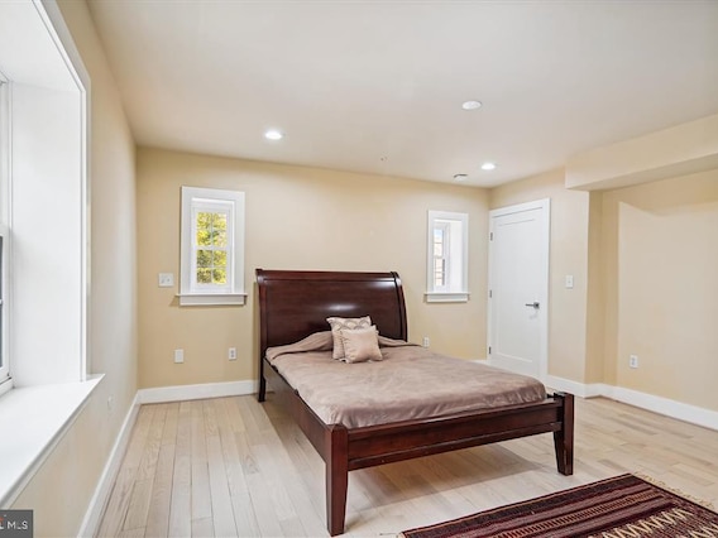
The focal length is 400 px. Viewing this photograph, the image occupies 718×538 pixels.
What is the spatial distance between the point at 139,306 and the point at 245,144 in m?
1.84

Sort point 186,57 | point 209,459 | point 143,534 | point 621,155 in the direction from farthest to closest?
point 621,155, point 209,459, point 186,57, point 143,534

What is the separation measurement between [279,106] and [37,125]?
157 cm

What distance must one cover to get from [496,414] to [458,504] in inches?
21.4

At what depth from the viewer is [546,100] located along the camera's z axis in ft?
9.07

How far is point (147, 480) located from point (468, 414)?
1.95 meters

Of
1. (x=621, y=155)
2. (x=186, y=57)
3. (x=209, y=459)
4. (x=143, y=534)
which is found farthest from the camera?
(x=621, y=155)

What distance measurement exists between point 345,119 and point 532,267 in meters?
2.95

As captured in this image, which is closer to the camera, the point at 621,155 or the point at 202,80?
the point at 202,80

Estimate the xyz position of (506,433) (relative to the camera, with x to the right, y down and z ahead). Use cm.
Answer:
(89, 100, 245)

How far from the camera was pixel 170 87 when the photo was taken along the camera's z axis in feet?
8.54

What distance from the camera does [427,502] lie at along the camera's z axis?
7.30 feet

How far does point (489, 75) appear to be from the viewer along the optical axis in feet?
7.98

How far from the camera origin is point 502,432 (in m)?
2.44

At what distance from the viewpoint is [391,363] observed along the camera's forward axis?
130 inches

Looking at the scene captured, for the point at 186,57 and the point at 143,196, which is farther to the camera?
the point at 143,196

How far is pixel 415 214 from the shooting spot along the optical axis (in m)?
5.02

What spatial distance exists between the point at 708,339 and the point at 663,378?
1.77 feet

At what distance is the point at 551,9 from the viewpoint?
1846 millimetres

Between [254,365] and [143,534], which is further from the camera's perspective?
[254,365]

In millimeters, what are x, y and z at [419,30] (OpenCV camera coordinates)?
(299, -1196, 2005)

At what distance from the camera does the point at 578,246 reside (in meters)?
4.25

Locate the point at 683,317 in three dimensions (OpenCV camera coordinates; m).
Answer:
(2.92, 0.44, 3.66)
